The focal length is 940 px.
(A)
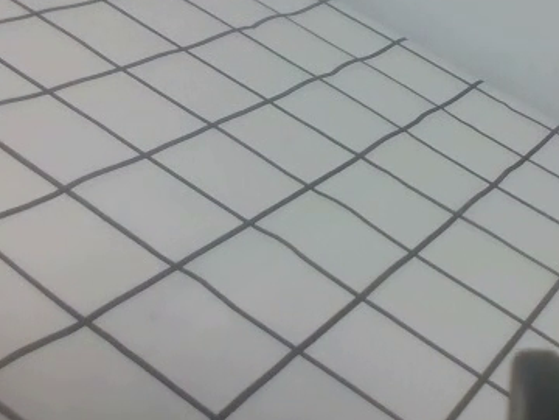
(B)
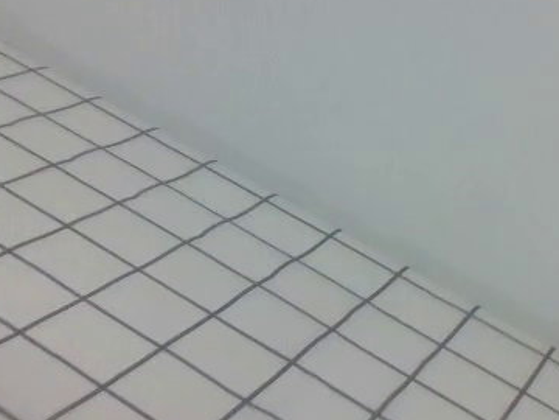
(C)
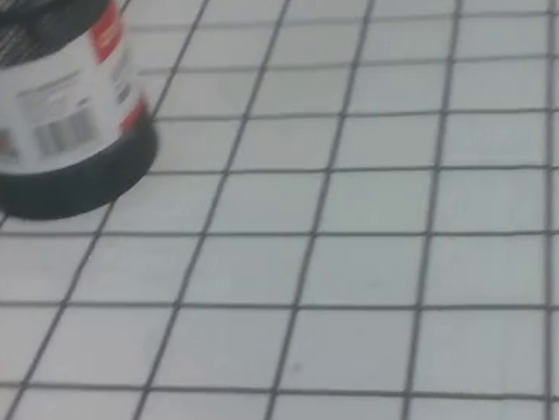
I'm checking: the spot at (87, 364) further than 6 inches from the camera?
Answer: Yes
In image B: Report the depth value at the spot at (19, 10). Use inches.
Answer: 27.1
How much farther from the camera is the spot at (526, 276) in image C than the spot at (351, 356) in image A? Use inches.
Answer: 2.3
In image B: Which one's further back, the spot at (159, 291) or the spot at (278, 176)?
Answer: spot at (278, 176)
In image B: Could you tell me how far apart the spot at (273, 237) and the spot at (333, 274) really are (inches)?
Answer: 1.8
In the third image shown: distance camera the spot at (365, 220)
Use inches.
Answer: 15.3
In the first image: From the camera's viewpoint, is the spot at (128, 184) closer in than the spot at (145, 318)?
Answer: No
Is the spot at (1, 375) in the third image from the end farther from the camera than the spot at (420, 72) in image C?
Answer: No
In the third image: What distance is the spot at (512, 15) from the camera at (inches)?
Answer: 18.8
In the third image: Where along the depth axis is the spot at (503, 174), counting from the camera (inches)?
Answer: 15.5
